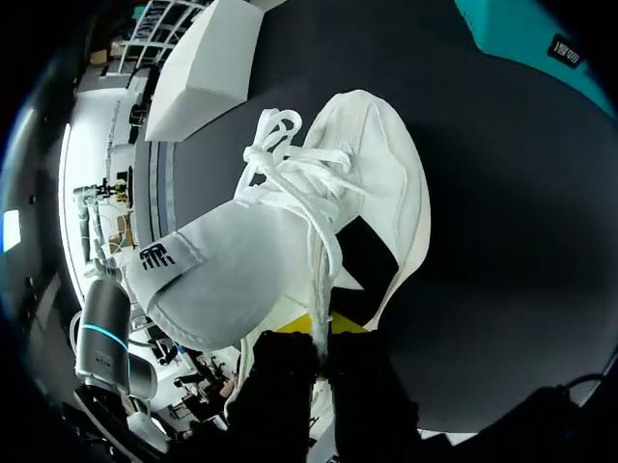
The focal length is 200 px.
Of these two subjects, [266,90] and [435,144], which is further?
[266,90]

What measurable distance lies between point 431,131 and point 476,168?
0.218 ft

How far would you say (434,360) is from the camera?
0.760 feet

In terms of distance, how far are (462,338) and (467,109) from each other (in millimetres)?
292

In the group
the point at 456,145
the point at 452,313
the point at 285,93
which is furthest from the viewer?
the point at 285,93

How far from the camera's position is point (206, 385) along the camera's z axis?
2.647m

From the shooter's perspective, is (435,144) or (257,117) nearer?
(435,144)

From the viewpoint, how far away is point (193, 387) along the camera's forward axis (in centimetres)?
245.5

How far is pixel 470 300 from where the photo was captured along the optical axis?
19.5 centimetres

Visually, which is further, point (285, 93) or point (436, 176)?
point (285, 93)

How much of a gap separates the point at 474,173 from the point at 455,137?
0.149 ft

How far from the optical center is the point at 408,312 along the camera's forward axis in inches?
9.58

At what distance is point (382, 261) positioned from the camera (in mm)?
230

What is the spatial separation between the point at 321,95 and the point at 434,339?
0.384m

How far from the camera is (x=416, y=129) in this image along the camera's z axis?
0.635ft

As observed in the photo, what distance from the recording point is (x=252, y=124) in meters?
0.323

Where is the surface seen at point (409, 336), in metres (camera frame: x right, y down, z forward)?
(0.125, 0.142, 0.248)

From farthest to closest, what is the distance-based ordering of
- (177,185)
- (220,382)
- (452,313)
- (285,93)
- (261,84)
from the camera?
(220,382), (177,185), (261,84), (285,93), (452,313)

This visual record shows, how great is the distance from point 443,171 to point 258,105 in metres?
0.330

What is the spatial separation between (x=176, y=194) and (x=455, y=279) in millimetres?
820

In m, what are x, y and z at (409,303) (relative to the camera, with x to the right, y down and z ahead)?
(0.115, 0.087, 0.241)

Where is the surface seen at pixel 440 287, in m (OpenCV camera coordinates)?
(0.146, 0.063, 0.216)

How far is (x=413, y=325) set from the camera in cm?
24.2
